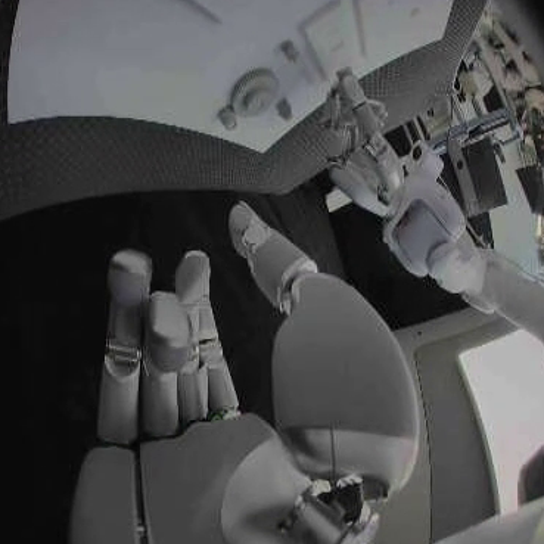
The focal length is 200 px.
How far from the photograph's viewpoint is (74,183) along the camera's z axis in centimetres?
15.0

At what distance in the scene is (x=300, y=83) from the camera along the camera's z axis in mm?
237

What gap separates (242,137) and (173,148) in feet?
0.388

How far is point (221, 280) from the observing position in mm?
749

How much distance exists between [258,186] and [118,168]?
16.48 inches

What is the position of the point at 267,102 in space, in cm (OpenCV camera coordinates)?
(0.0, -17.2, 22.1)

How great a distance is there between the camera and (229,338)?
2.324 feet

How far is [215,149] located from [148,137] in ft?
0.411

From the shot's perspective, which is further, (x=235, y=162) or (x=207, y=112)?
(x=235, y=162)

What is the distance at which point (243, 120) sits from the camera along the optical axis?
262 mm

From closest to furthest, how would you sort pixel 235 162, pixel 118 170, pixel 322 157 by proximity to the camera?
pixel 118 170 → pixel 235 162 → pixel 322 157

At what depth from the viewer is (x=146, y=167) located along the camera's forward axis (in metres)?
0.227

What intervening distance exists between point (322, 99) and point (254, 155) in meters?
0.159

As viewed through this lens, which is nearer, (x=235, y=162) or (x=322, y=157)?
(x=235, y=162)

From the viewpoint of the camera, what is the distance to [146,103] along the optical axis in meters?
0.145

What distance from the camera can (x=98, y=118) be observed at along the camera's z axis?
11.8 cm

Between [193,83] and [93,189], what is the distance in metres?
0.166

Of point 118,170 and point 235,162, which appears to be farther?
point 235,162

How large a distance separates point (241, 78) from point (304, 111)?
0.162 meters

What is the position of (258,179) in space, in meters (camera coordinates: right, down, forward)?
(-0.031, -0.203, 0.524)

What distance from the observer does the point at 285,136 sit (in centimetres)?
37.0

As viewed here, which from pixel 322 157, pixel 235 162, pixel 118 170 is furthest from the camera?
pixel 322 157

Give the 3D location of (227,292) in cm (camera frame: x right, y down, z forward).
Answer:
(-17.0, 6.3, 75.7)
